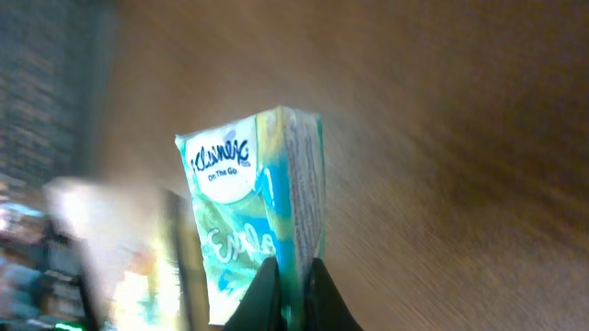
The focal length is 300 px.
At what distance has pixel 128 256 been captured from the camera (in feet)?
1.181

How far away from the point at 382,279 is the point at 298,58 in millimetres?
123

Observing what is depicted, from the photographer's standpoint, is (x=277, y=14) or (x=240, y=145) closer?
(x=240, y=145)

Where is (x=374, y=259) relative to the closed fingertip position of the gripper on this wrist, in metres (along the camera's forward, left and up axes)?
(0.043, -0.038, -0.009)

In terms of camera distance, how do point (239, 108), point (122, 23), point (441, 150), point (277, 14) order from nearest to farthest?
point (441, 150) → point (277, 14) → point (239, 108) → point (122, 23)

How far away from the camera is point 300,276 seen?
0.254ft

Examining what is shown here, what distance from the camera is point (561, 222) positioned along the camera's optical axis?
0.306ft

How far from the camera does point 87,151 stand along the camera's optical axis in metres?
0.486

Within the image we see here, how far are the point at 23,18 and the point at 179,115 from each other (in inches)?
10.63

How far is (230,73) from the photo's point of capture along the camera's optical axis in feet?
0.705

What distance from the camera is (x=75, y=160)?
0.483m

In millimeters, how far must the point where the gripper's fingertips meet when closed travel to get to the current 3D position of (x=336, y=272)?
65

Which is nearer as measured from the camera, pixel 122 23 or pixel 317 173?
pixel 317 173

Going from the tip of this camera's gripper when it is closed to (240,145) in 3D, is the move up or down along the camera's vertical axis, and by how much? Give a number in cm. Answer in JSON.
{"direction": "up", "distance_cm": 4.0}

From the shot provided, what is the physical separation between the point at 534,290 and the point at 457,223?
0.098 feet

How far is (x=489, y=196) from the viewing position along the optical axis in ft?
0.350

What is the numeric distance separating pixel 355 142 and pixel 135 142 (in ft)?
0.944

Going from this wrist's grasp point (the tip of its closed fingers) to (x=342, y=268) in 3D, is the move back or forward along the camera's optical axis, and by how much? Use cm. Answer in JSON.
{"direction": "forward", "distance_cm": 5.5}

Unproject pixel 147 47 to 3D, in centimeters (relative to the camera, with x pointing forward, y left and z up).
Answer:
(31.7, 15.4, 12.5)

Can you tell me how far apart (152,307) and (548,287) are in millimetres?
202

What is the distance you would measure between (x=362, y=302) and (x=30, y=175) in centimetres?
52.7

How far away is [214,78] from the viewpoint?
0.752 ft

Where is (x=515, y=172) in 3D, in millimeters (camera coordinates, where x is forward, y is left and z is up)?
(101, -77, -3)

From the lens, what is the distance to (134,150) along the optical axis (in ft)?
1.127

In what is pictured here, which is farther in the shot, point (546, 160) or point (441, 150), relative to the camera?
point (441, 150)

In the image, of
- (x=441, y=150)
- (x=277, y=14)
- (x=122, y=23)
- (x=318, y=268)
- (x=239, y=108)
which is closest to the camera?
(x=318, y=268)

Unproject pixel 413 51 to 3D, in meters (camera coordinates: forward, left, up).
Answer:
(0.125, -0.051, 0.048)
